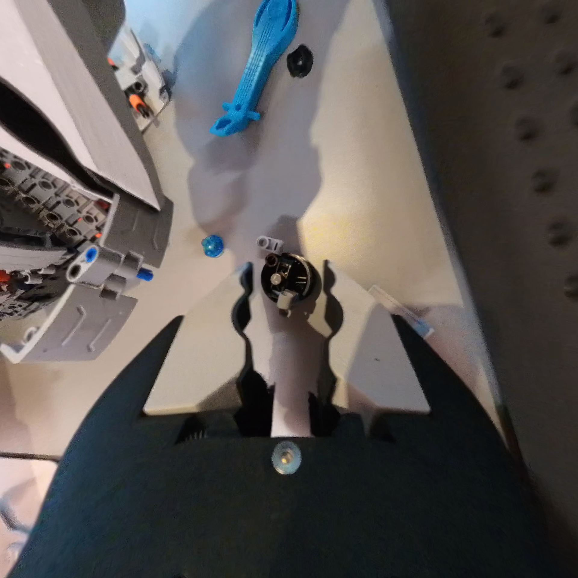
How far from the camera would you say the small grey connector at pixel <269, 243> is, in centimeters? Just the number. 14.4
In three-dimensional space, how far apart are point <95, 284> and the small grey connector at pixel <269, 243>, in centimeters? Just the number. 8.5
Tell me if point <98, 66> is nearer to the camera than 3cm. no
